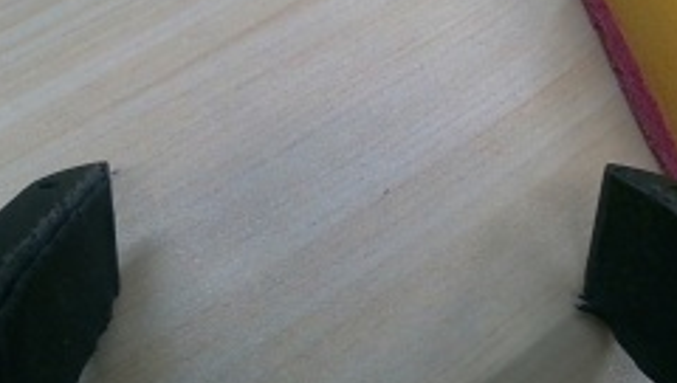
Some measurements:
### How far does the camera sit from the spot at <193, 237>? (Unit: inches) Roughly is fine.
roughly 4 in

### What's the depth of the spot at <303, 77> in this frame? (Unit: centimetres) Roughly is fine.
roughly 12 cm

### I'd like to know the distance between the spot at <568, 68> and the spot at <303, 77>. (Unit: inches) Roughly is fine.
roughly 2 in

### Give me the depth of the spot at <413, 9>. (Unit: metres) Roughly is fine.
roughly 0.13 m

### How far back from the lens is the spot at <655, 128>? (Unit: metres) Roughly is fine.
roughly 0.12 m

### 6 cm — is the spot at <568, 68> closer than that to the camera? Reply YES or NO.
NO

